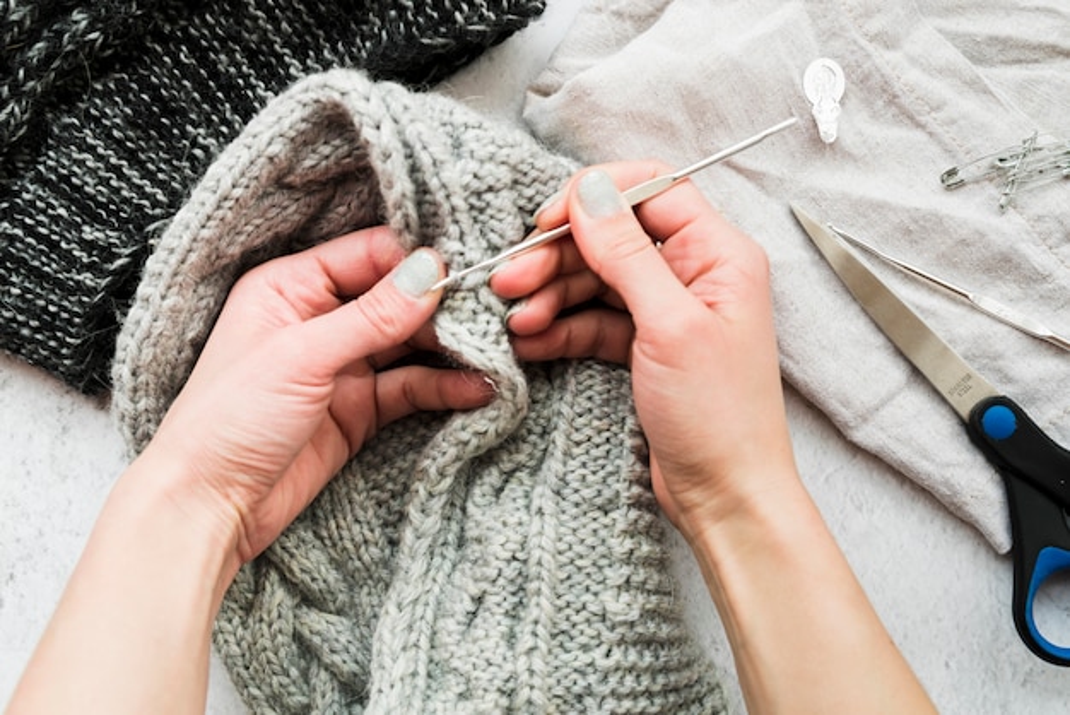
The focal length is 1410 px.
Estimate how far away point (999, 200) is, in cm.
54.5
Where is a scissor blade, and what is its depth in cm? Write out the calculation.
Location: (901, 324)
Edges: (792, 206), (976, 402)
Size in the image = sqrt((976 - 792)**2 + (402 - 206)**2) = 269 px
Physical size ~ 10.3 cm
Distance from the camera = focal length * physical size / size in the image = 1410 * 10.3 / 269 = 54.0 cm
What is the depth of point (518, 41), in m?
0.575
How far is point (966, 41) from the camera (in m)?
0.557
